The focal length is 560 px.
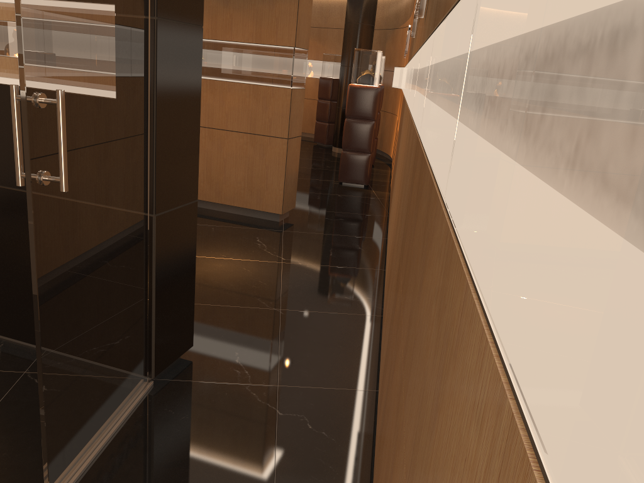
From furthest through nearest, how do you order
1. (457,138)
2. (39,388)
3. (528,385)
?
(39,388) → (457,138) → (528,385)

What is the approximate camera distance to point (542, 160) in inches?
17.2

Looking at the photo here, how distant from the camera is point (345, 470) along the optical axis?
246 cm

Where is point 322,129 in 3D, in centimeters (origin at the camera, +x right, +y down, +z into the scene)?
(2, -253, 1265)

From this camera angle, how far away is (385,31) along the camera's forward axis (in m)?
11.8

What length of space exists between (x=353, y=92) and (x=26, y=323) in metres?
6.12

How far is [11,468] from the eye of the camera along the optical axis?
2273 millimetres

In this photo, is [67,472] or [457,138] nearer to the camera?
[457,138]

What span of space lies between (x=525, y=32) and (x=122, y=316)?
2296 millimetres

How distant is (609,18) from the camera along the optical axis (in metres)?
0.33

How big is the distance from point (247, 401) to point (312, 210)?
4.16 m

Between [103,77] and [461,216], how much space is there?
1.71 metres

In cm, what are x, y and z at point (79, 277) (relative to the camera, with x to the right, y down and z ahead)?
(-91, 13, 209)

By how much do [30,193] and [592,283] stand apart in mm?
1790

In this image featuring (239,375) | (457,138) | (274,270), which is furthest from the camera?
(274,270)

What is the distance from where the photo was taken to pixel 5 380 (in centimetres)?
285

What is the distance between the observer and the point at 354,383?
315cm

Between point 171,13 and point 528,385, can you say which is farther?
point 171,13

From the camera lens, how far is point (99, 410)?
2.39 m

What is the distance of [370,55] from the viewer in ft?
26.4

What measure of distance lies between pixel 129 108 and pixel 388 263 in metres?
2.42

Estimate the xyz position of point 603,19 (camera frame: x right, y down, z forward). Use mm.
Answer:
(173, -136, 342)
